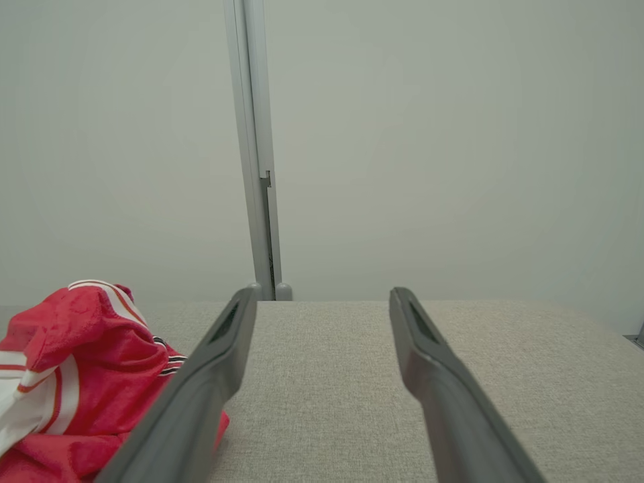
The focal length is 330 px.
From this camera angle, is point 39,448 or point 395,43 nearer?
point 39,448

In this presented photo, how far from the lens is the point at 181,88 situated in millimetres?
682

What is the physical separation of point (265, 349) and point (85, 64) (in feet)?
2.319

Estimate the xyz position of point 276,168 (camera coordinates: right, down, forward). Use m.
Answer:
(-0.100, -0.154, 0.724)

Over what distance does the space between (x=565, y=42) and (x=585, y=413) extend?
2.241 feet

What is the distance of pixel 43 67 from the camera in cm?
66.9

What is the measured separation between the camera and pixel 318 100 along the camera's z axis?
2.231 ft

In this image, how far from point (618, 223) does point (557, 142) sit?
0.253m

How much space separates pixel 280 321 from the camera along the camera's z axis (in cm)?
40.6

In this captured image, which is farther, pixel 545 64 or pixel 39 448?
pixel 545 64

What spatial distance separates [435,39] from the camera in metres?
0.645

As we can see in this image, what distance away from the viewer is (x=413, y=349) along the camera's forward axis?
8.0cm

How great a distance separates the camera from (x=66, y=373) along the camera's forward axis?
18.5 cm

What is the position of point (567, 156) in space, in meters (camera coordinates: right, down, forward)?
(0.513, -0.177, 0.705)

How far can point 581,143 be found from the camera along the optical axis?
2.282ft

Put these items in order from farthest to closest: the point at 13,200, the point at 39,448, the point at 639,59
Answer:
the point at 13,200 > the point at 639,59 > the point at 39,448

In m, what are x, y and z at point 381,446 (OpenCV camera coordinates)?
(0.043, 0.150, 0.230)

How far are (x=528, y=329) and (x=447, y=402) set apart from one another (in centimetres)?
40.0

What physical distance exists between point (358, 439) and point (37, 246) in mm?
929

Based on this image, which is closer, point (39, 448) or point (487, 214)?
point (39, 448)

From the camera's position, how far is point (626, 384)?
29.7cm

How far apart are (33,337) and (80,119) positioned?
70.3cm

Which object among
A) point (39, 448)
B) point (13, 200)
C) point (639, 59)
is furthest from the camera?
point (13, 200)
